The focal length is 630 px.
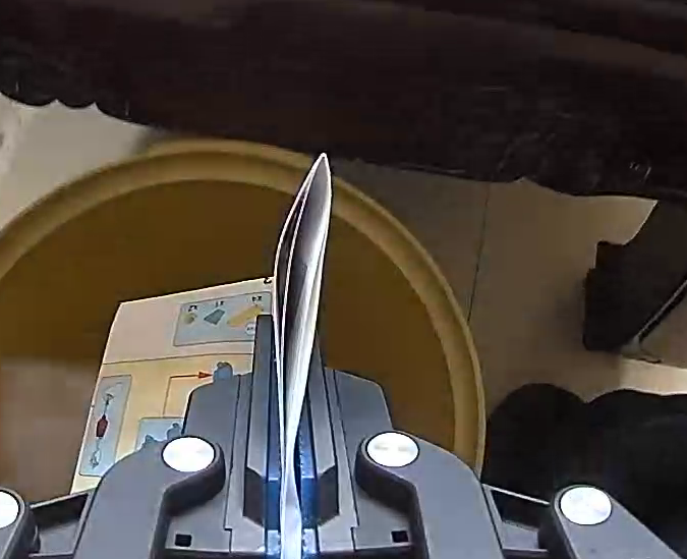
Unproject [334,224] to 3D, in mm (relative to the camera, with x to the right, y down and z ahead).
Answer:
(-5, -29, 327)

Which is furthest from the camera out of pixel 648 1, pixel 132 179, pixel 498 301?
pixel 498 301

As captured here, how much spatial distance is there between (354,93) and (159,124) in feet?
0.39

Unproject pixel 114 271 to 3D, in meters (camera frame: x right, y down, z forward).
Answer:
(-0.138, -0.002, 0.363)

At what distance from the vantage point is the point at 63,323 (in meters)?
0.36

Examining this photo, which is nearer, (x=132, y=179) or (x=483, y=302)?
(x=132, y=179)

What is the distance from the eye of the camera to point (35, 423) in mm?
344

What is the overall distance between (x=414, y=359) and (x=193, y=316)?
184 millimetres

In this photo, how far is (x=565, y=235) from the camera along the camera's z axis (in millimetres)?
570

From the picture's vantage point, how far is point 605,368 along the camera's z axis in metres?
0.51

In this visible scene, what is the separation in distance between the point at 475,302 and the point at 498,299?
21mm

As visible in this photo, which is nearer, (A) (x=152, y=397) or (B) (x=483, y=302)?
(A) (x=152, y=397)

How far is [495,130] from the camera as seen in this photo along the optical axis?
0.29m

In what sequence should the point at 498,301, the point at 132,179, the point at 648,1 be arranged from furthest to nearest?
the point at 498,301, the point at 132,179, the point at 648,1

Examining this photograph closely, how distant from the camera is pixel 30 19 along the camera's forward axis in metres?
0.29

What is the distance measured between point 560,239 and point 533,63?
0.35m

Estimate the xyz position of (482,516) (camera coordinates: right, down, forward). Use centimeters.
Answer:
(1.8, 3.0, 7.3)

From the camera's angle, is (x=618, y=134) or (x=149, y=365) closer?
(x=149, y=365)

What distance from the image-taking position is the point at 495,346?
1.757 ft

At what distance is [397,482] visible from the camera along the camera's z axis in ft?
0.26

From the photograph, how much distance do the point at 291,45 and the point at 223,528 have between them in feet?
0.80

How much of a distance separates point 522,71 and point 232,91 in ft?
0.47

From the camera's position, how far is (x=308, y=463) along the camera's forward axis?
0.09 m
